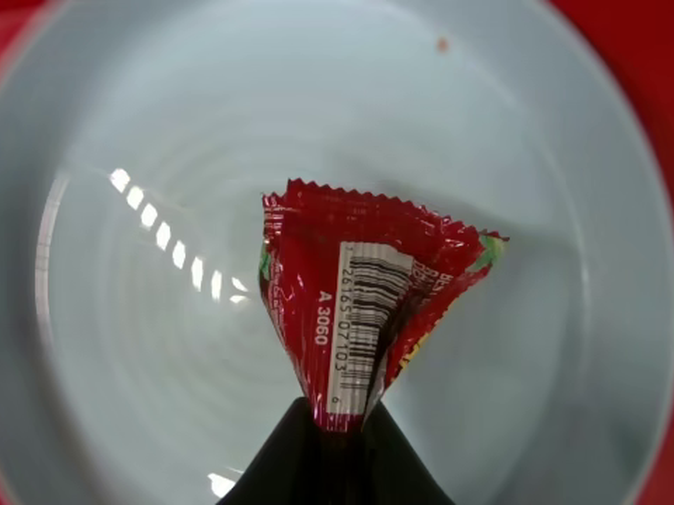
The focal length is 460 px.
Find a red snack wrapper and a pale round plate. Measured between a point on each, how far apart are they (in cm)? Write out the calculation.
Red snack wrapper: pixel (343, 240), depth ~ 9.5 cm
Pale round plate: pixel (443, 104), depth ~ 11.0 cm
Offset across the image ~ 4.1 cm
Depth offset = 11.0 - 9.5 = 1.5 cm
Straight-line distance = sqrt(offset across the image**2 + depth offset**2) = sqrt(4.1**2 + 1.5**2) = 4.4 cm
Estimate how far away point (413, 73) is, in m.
0.11
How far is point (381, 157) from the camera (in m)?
0.12
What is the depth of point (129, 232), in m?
0.13
